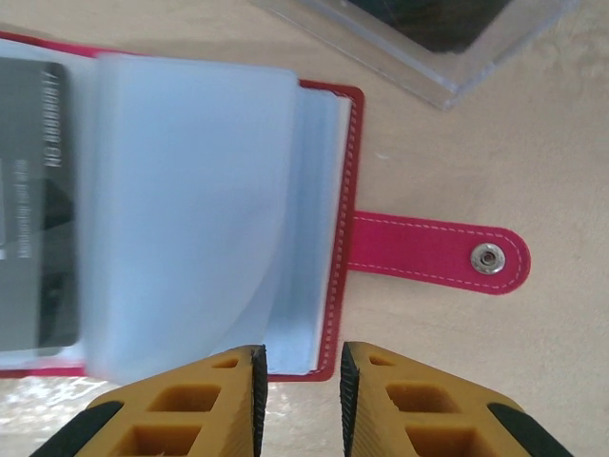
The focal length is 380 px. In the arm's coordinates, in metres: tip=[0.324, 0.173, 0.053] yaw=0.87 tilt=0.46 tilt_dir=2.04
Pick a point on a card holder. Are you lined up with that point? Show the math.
Card holder: pixel (451, 254)
Where the gripper would land: (286, 320)
Error right in the picture: about 0.054 m
Error up in the picture: about 0.022 m
Picture right, in the arm's axes = (cos(yaw), sin(yaw)) = (cos(0.87), sin(0.87)) = (0.645, 0.764)
Picture up, in the arm's axes = (-sin(yaw), cos(yaw)) = (-0.764, 0.645)
Move = error right * picture right + error up * picture up = 0.054 * (0.645, 0.764) + 0.022 * (-0.764, 0.645) = (0.018, 0.055) m
New position = tip + move = (0.324, 0.173) + (0.018, 0.055) = (0.342, 0.228) m
Distance to move = sqrt(0.018^2 + 0.055^2) = 0.058 m
Lined up (within 0.02 m)? 0.058 >= 0.02, so no
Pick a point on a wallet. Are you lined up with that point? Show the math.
Wallet: pixel (223, 233)
Where the gripper would land: (286, 320)
Error right in the picture: about -0.021 m
Error up in the picture: about 0.031 m
Picture right, in the arm's axes = (cos(yaw), sin(yaw)) = (cos(0.87), sin(0.87)) = (0.645, 0.764)
Picture up, in the arm's axes = (-sin(yaw), cos(yaw)) = (-0.764, 0.645)
Move = error right * picture right + error up * picture up = -0.021 * (0.645, 0.764) + 0.031 * (-0.764, 0.645) = (-0.037, 0.004) m
New position = tip + move = (0.324, 0.173) + (-0.037, 0.004) = (0.287, 0.177) m
Distance to move = sqrt((-0.037)^2 + 0.004^2) = 0.037 m
Lined up (within 0.02 m)? 0.037 >= 0.02, so no
